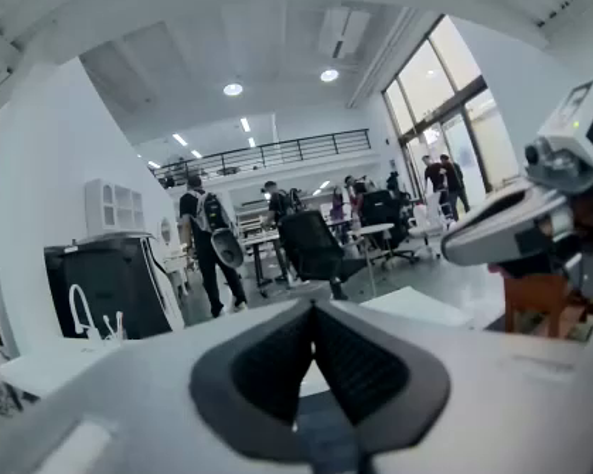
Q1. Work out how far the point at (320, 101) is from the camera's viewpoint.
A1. That's 5.97 m.

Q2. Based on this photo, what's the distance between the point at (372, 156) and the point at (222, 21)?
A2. Estimated: 5.37 m.

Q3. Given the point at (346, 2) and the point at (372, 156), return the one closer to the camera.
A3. The point at (346, 2), it seems.

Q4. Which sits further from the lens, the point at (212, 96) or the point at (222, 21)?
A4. The point at (212, 96) is more distant.

